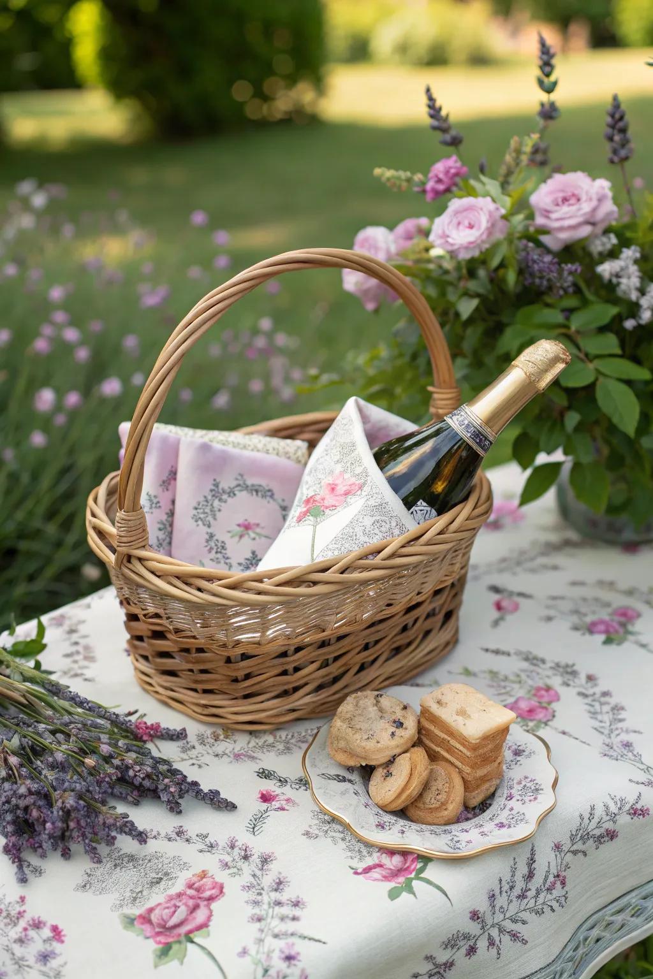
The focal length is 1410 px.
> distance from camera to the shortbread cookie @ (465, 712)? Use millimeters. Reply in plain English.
In camera coordinates, the shortbread cookie @ (465, 712) has a depth of 1051 millimeters.
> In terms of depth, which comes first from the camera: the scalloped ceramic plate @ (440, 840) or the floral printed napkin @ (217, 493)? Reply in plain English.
Measured from the camera, the closer of the scalloped ceramic plate @ (440, 840) and the floral printed napkin @ (217, 493) is the scalloped ceramic plate.
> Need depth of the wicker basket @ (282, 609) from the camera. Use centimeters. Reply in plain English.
The z-distance from the camera to the wicker basket @ (282, 609) is 106.4 centimeters.
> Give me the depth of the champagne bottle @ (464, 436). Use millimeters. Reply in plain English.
Along the camera's viewing axis, the champagne bottle @ (464, 436) is 1180 millimeters out.
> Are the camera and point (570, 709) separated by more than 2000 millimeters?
No.
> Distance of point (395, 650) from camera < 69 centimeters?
No.
